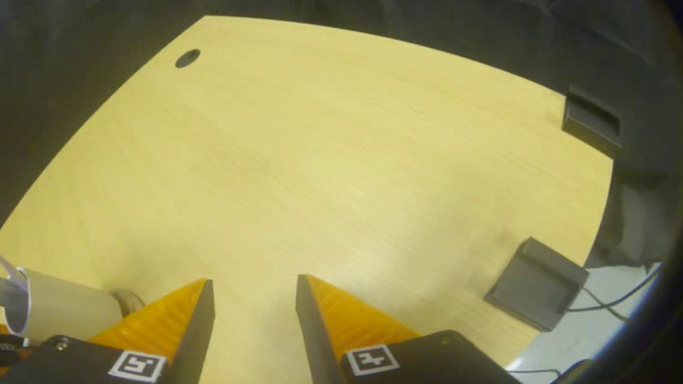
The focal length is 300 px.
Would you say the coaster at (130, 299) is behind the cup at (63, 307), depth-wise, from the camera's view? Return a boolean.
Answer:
True
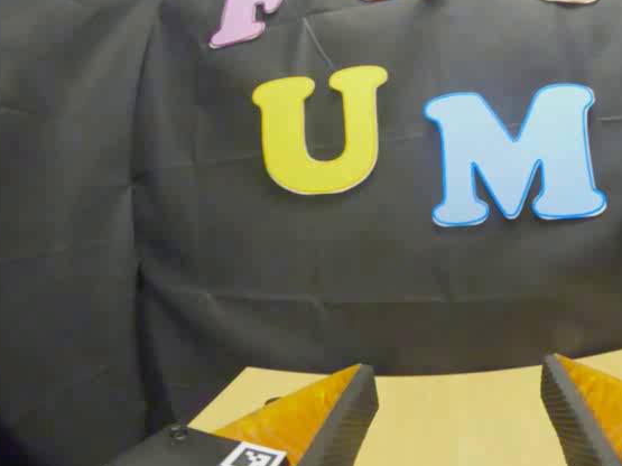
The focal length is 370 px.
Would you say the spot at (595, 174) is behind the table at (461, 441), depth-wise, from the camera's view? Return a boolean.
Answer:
True
